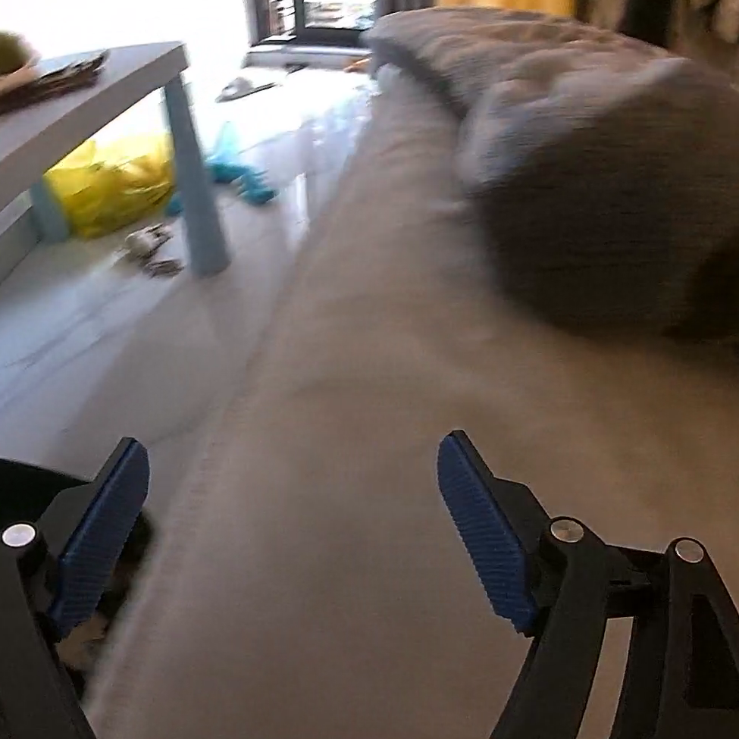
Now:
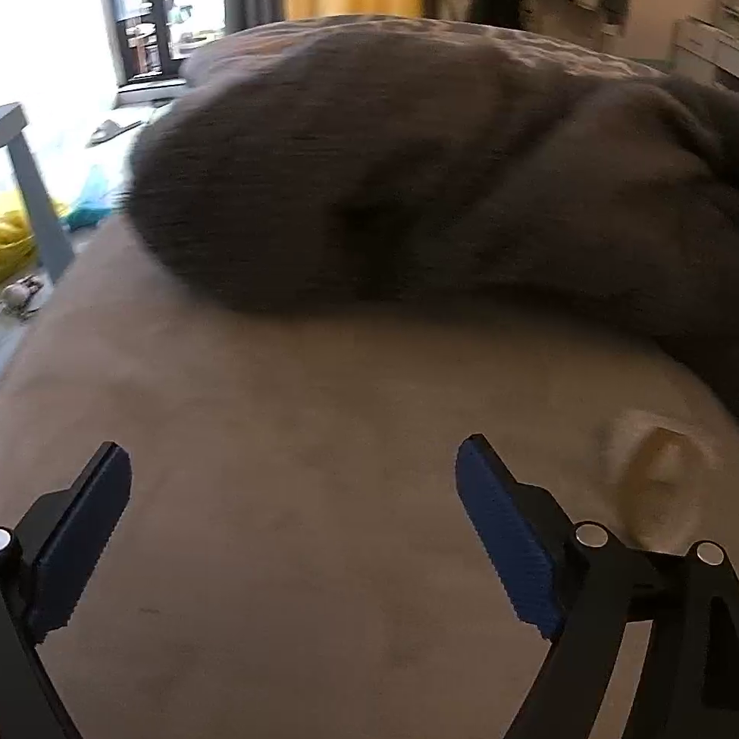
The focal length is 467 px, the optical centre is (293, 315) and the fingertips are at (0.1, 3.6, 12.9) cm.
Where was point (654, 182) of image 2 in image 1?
out of view
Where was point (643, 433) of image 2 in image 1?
out of view
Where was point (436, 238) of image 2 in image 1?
out of view
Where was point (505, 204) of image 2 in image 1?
out of view
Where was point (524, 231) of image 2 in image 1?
out of view
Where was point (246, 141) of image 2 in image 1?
[666, 166]
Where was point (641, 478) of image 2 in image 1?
out of view
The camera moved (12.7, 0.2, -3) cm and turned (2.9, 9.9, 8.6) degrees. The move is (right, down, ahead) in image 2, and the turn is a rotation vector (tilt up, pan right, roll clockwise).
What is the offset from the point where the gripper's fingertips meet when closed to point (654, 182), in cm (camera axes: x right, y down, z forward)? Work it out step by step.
Same point in image 1: out of view, so can't triangulate
Depth ≈ 17.5 cm
Right of the camera ≈ 18.1 cm
Down from the camera ≈ -6.7 cm
Offset = (right, down, depth) − fingertips = (18.1, -6.7, 17.5) − (0.1, 3.6, 12.9) = (18.0, -10.3, 4.6) cm
Between the fingers? no
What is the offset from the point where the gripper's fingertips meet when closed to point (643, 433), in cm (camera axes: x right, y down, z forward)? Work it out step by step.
Same point in image 1: out of view, so can't triangulate
Depth ≈ 16.3 cm
Right of the camera ≈ 15.9 cm
Down from the camera ≈ 5.4 cm
Offset = (right, down, depth) − fingertips = (15.9, 5.4, 16.3) − (0.1, 3.6, 12.9) = (15.8, 1.8, 3.4) cm
Between the fingers? no
